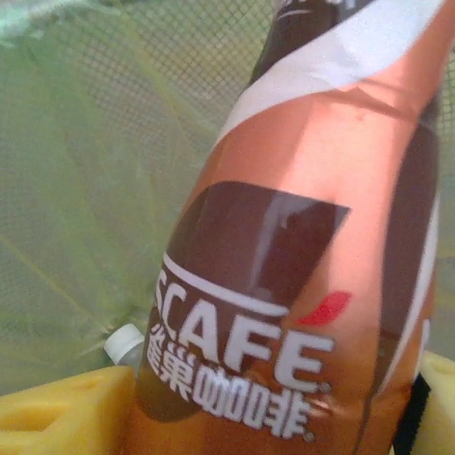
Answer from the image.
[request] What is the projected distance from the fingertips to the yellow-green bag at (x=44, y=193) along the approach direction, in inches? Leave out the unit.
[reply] 3.2
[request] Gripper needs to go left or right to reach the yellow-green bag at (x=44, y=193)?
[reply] left
